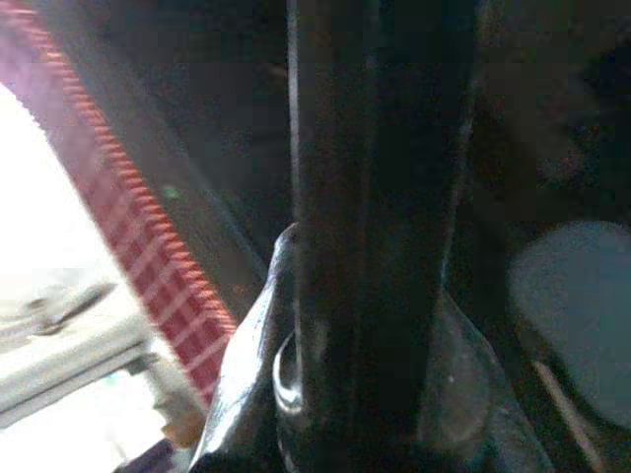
Measured in 3D, the distance from point x=487, y=358 to point x=421, y=44 is 1.9 inches.
The picture puts point x=248, y=327 at a depth of 2.5 inches.
The depth of point x=337, y=143 is 2.0 inches.
Point x=421, y=44 is at a depth of 1.8 inches.
In camera coordinates, point x=240, y=366 has a depth of 2.4 inches.
The depth at point x=487, y=358 is 2.6 inches.
